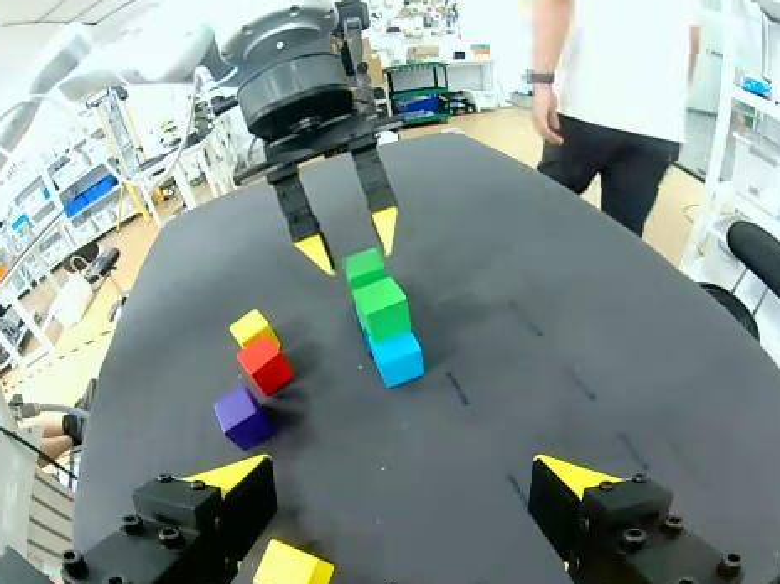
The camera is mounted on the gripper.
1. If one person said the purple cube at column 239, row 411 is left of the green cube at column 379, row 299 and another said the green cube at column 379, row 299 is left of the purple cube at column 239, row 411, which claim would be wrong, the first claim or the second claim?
the second claim
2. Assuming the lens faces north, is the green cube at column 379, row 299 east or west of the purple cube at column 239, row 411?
east
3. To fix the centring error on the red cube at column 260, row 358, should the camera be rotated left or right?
left
